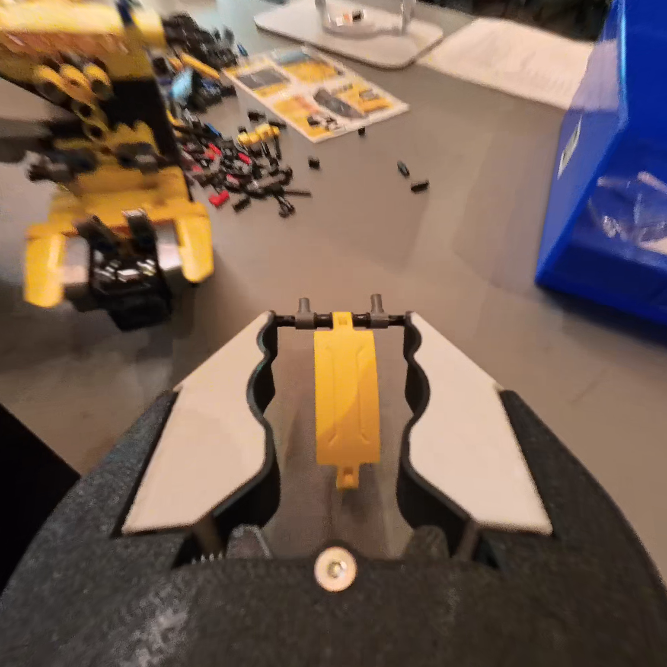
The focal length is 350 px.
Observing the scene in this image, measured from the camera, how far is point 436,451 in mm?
74

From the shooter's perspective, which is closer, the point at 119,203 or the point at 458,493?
the point at 458,493

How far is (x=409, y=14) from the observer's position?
1.556 feet

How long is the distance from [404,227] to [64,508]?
26.0cm

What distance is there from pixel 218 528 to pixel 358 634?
3.1 cm

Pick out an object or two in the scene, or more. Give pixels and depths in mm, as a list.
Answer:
- small yellow panel (346, 402): 130 mm
- grey table (491, 294): 237 mm

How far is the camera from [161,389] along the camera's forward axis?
0.190 meters

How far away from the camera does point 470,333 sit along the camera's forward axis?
0.713ft

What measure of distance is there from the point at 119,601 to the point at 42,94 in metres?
0.190

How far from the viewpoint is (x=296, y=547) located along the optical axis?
0.487 feet

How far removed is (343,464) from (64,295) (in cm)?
11.9

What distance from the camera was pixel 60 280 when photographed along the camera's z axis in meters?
0.133

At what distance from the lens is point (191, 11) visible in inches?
20.21

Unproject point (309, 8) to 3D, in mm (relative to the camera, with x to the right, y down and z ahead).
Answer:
(-32, -463, 530)

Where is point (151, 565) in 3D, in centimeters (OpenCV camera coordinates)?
(-2.9, 3.8, 5.5)

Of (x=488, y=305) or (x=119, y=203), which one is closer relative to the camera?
(x=119, y=203)

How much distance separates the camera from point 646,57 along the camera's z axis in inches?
12.79
